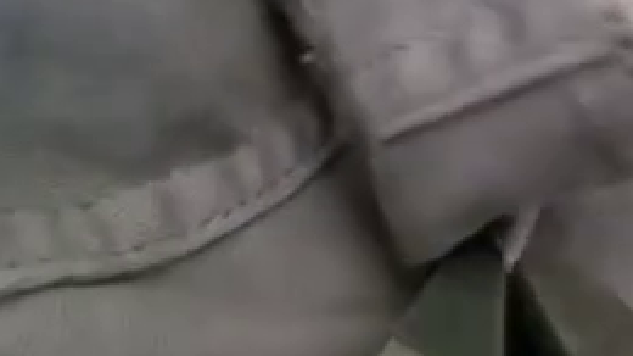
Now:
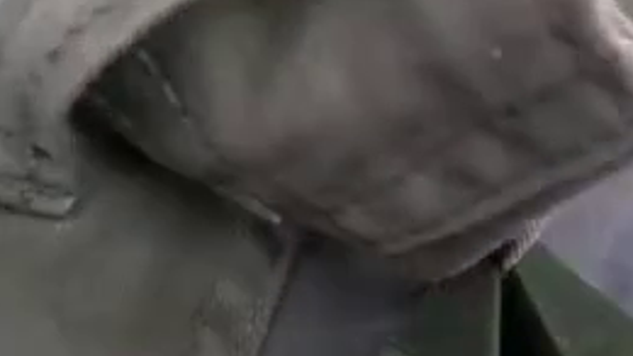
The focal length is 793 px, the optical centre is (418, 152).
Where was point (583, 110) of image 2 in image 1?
moved
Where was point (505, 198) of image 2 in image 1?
moved
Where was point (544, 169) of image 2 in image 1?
moved
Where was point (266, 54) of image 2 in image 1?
moved
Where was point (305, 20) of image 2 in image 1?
moved
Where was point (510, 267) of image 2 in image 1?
on the gripper
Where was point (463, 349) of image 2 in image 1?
on the gripper
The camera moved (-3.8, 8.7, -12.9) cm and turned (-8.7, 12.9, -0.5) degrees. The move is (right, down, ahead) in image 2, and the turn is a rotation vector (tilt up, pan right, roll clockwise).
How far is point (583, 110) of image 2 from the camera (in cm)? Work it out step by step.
Match in image 1: it moved, so can't triangulate
Depth by eye: about 8.8 cm
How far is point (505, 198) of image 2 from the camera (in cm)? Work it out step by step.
Match in image 1: it moved, so can't triangulate
Depth by eye: about 9.5 cm
